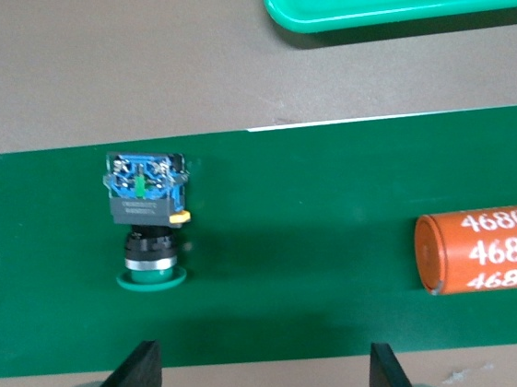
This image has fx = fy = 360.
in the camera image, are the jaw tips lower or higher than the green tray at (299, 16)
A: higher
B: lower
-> B
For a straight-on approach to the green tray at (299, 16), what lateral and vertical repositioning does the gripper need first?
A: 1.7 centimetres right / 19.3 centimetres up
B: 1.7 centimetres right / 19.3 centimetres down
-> A
